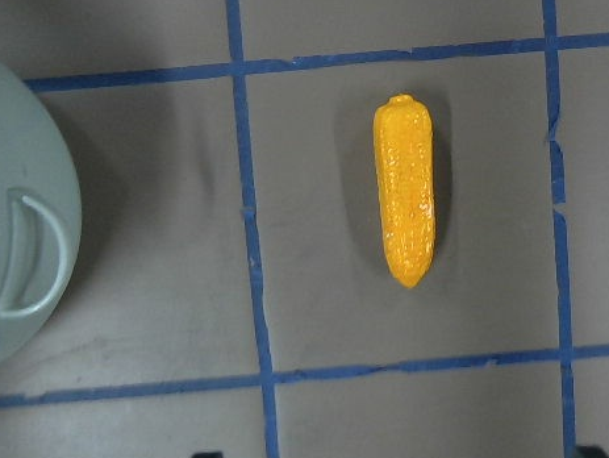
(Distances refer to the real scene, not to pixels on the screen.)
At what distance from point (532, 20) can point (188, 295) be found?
33.5cm

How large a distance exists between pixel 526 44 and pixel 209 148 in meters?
0.252

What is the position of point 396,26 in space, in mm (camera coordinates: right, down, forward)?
(69, -151, 454)

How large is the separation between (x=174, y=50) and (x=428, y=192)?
21.6 cm

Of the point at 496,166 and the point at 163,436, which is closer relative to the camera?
the point at 496,166

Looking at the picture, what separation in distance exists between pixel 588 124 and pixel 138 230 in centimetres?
35.4

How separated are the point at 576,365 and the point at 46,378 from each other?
1.371ft

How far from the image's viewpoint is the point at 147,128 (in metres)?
0.471

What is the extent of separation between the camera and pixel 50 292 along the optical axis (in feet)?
1.167

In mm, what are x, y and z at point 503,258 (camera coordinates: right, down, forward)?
(154, 23, 463)

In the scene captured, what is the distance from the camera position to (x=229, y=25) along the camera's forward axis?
1.513 ft

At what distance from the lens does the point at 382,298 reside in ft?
1.545

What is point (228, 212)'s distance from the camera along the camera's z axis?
472 mm

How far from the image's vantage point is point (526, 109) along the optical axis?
0.453 meters

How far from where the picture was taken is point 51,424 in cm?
49.3

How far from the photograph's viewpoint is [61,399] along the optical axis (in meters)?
0.491

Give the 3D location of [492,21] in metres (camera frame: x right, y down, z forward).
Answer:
(0.141, -0.156, 0.450)

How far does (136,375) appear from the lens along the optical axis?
48.6cm

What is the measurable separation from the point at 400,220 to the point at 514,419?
0.191 meters
